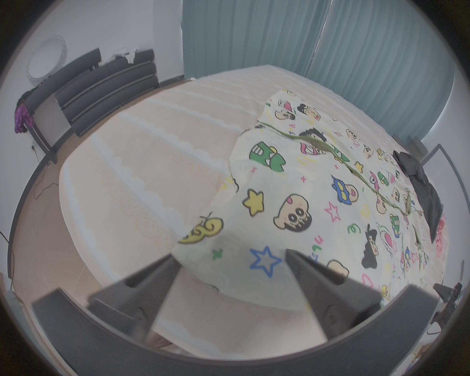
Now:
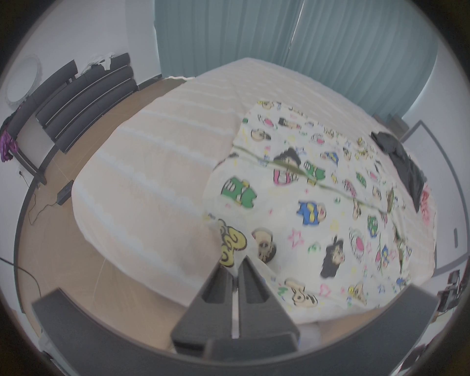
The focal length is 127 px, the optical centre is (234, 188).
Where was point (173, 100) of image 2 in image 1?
[181, 92]
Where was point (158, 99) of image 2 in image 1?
[167, 90]
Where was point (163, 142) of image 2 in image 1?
[154, 129]
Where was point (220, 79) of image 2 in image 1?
[236, 78]
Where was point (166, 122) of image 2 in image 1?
[166, 110]
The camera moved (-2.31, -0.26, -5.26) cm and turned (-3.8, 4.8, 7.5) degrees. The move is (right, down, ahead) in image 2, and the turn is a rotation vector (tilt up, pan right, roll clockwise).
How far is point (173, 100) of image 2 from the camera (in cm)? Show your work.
Match in image 1: (181, 92)
Lens distortion: too large to triangulate
Depth by eye ≈ 29.2 cm
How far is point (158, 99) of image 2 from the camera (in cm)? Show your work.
Match in image 1: (167, 90)
Lens distortion: too large to triangulate
Depth by eye ≈ 29.9 cm
